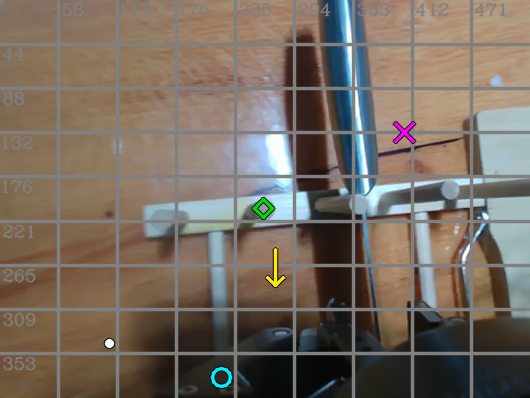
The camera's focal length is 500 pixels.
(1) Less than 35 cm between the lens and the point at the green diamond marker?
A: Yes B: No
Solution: A
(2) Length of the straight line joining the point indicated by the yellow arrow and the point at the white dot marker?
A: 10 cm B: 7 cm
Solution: A
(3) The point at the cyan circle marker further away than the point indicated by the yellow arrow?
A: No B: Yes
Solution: A
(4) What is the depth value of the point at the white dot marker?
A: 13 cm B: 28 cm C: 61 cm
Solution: B
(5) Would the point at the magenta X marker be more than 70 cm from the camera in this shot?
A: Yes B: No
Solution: B
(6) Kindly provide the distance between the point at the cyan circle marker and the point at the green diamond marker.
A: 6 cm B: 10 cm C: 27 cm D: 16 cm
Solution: D
